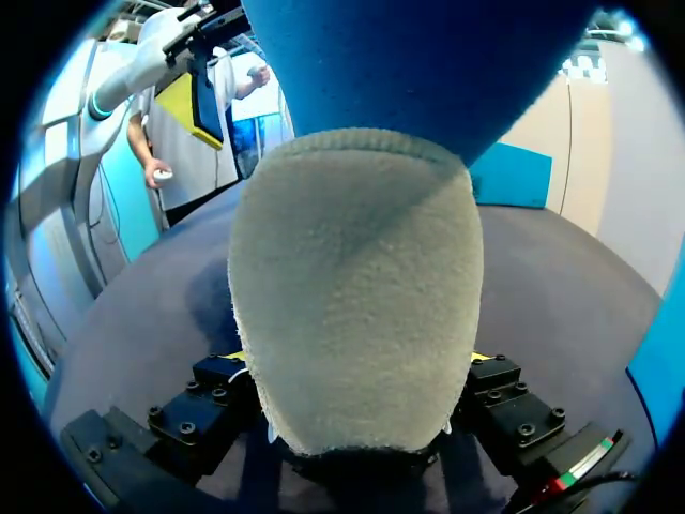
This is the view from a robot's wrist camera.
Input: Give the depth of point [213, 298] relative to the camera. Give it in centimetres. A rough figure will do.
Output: 19cm.
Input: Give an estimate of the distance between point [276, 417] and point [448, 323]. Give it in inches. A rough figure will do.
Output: 2in.
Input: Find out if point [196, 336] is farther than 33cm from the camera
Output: No.
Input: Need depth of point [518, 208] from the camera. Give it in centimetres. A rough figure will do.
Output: 41cm.
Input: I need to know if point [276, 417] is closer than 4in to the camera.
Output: Yes.
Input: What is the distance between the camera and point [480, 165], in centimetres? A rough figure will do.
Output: 37cm.
